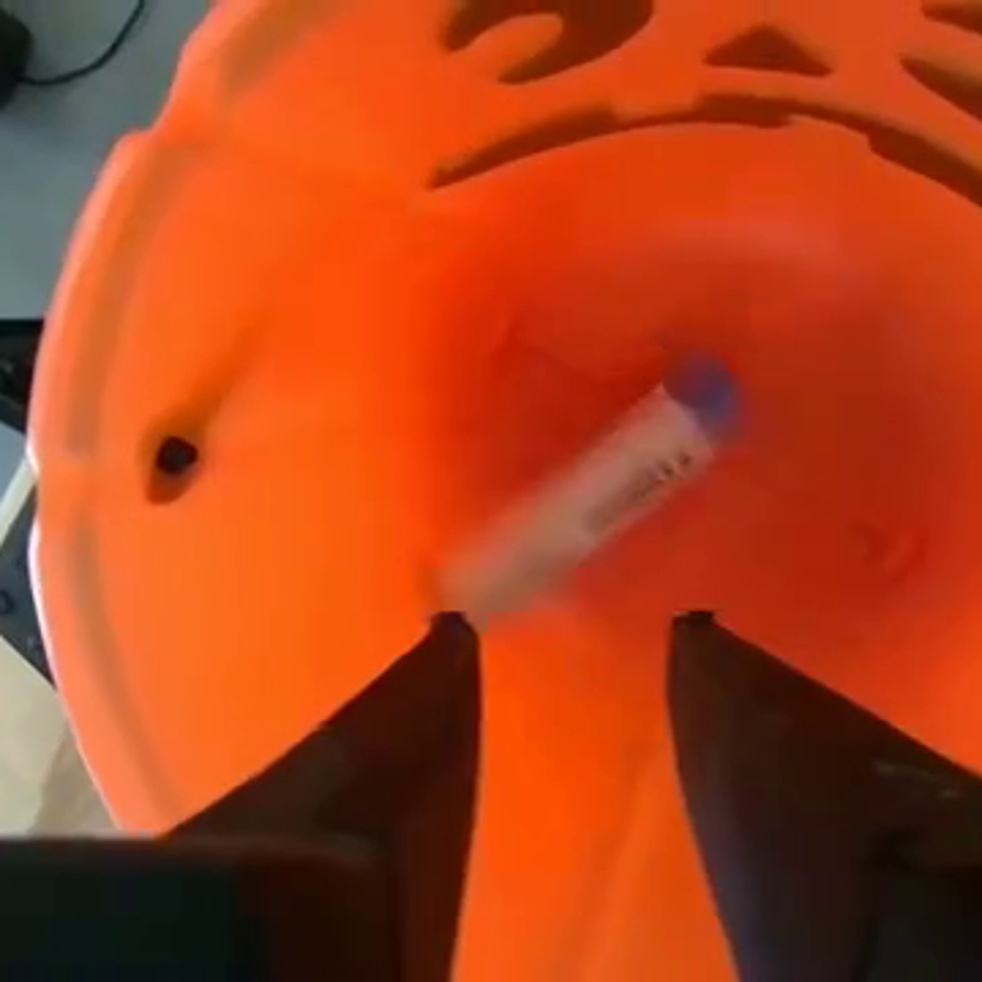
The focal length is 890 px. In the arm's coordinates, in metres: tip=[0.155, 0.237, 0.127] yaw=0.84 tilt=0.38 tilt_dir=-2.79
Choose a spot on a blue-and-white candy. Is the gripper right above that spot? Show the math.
Blue-and-white candy: at (590, 492)
Spot straight below the gripper: (704, 491)
Error right in the picture ≈ -0.027 m
Error up in the picture ≈ 0.000 m
Picture right, in the arm's axes = (cos(yaw), sin(yaw)) = (cos(0.84), sin(0.84)) = (0.667, 0.745)
Picture up, in the arm's axes = (-sin(yaw), cos(yaw)) = (-0.745, 0.667)
Move = error right × picture right + error up × picture up = -0.027 × (0.667, 0.745) + 0.000 × (-0.745, 0.667) = (-0.018, -0.020) m
Target = tip + move = (0.155, 0.237) + (-0.018, -0.020) = (0.137, 0.217) m
Distance to move = √((-0.018)² + (-0.020)²) = 0.027 m
Lined up (within 0.02 m)? 0.027 ≥ 0.02, so no
